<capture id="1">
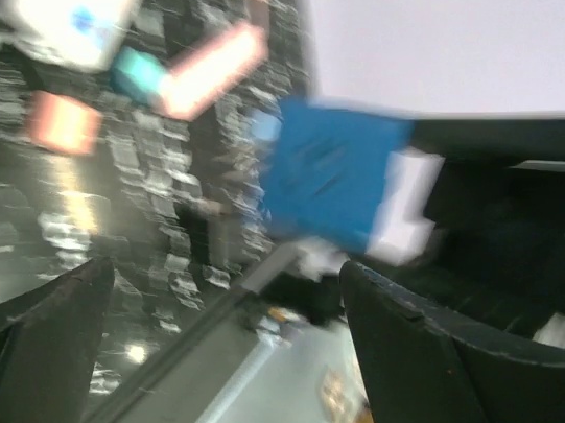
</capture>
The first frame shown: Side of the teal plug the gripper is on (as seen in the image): right
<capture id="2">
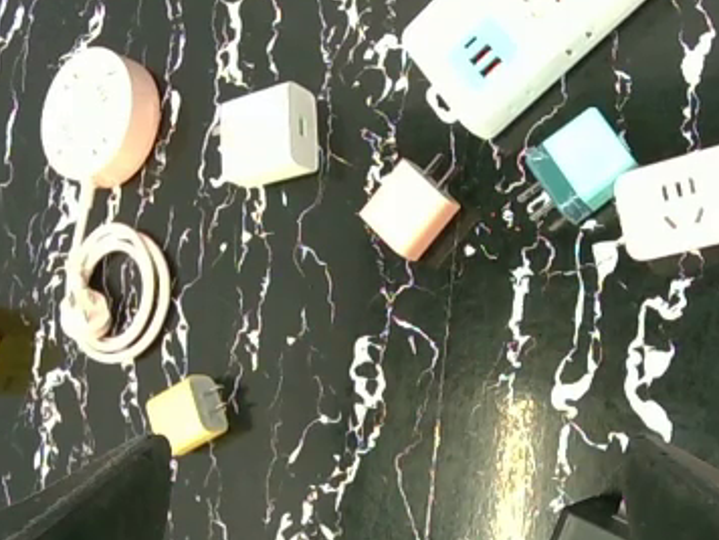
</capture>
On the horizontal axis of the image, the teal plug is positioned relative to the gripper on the right.
